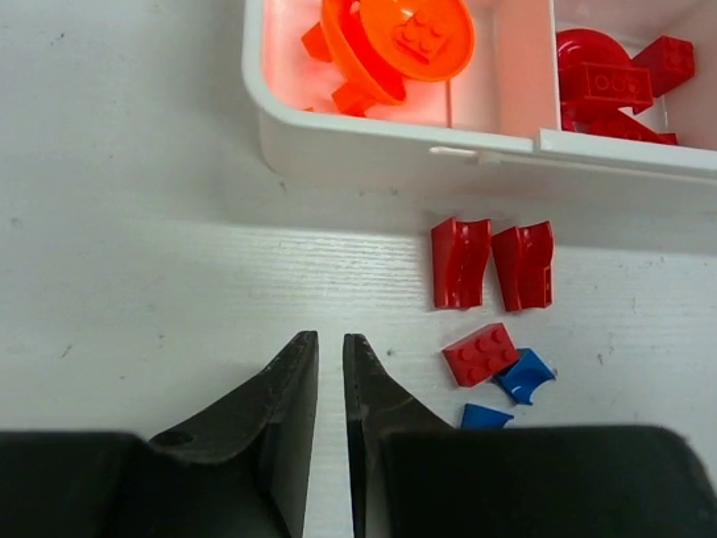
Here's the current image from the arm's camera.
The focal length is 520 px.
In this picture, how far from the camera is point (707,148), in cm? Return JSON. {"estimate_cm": 21.6}
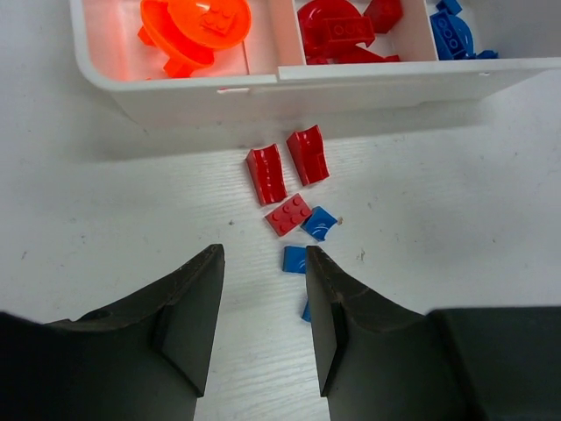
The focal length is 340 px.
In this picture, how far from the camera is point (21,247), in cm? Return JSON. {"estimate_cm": 17.8}
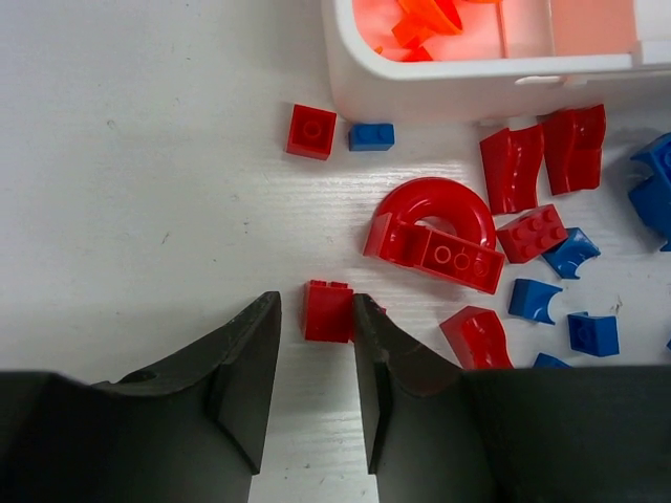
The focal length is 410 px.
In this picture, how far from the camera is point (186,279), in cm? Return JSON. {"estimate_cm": 15.1}
